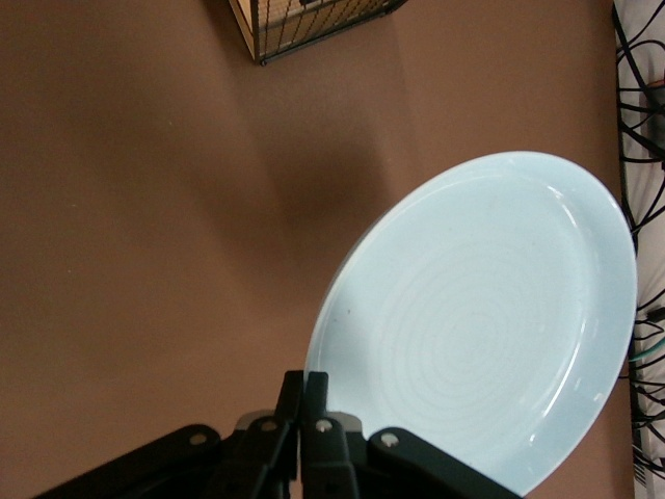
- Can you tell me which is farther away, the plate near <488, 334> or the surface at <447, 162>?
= surface at <447, 162>
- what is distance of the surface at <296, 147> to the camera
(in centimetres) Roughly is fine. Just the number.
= 45
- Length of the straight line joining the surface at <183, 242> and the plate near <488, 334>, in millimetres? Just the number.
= 371
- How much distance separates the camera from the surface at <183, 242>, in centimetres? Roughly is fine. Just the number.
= 46
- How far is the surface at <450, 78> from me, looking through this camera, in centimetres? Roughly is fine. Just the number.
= 46
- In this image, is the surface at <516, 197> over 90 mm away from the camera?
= Yes
